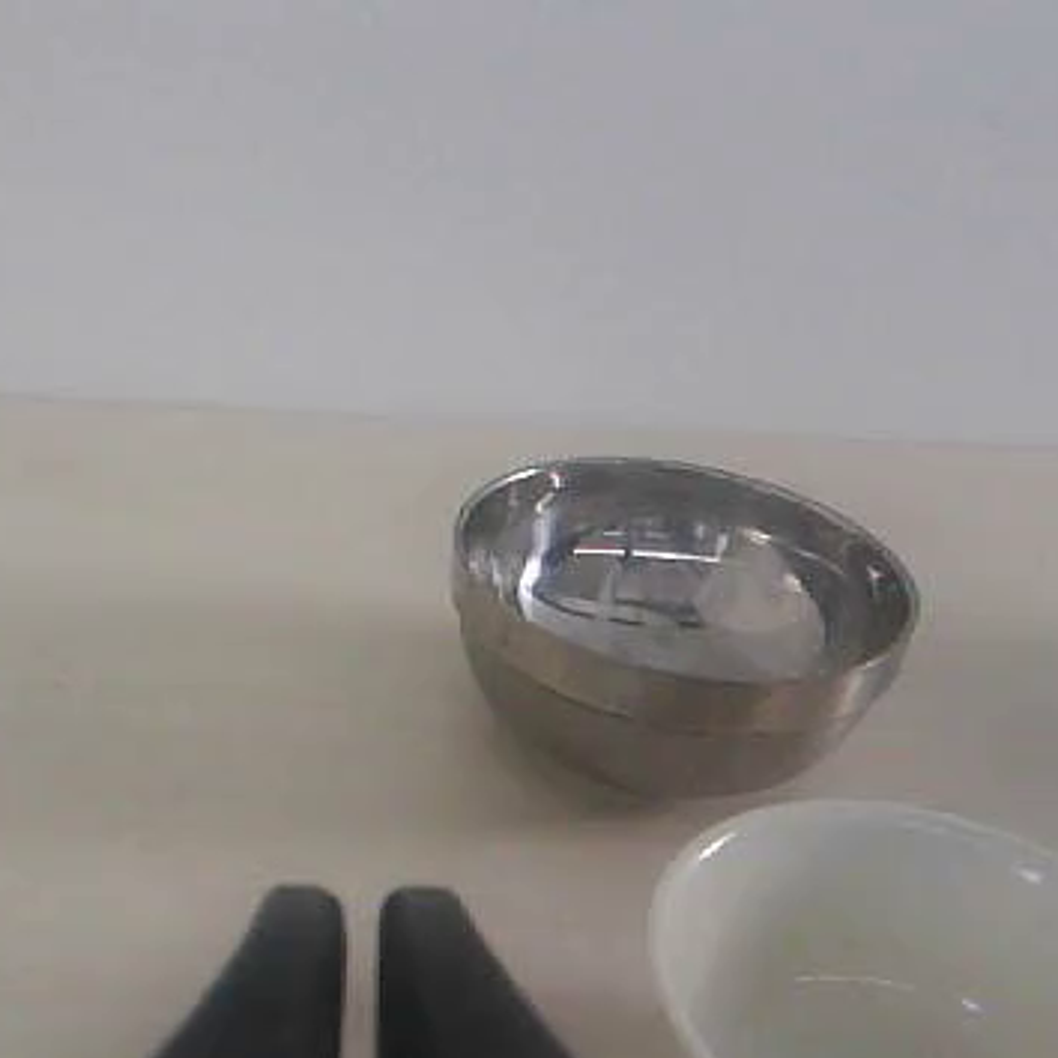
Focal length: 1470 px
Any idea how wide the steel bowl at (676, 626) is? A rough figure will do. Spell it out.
Five inches.

